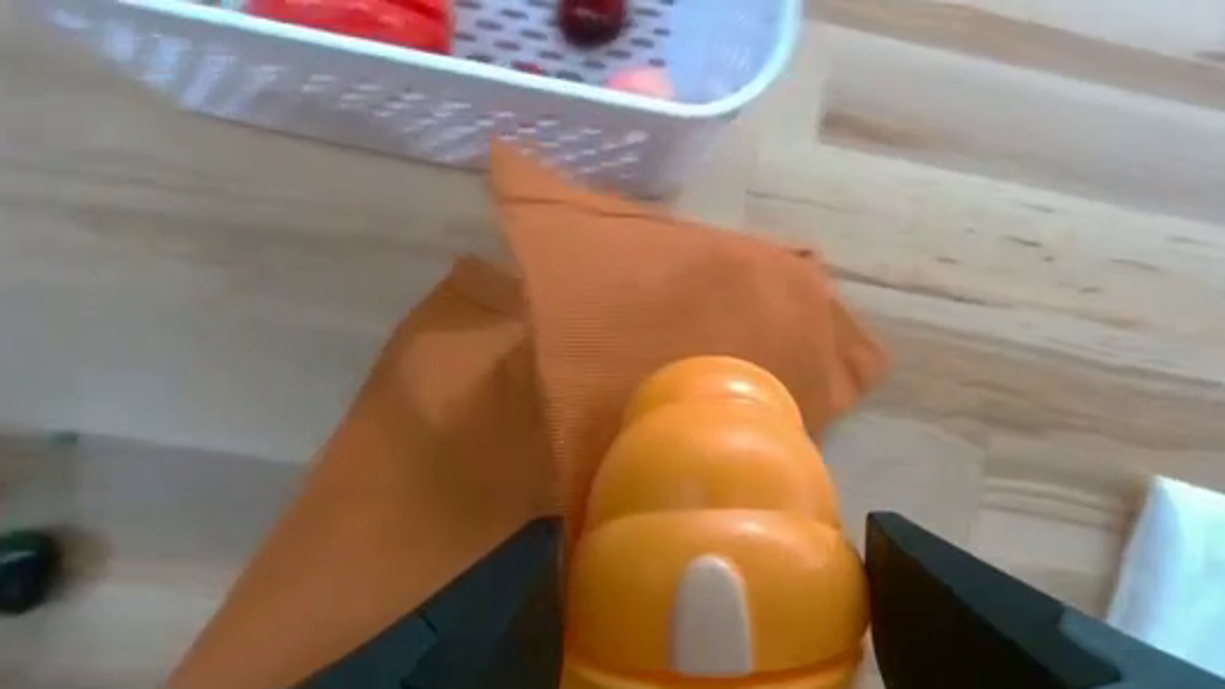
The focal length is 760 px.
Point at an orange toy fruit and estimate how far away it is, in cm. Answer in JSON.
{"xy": [708, 583], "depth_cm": 8.7}
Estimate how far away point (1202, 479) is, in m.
0.272
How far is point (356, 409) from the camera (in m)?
0.234
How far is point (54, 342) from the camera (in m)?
0.227
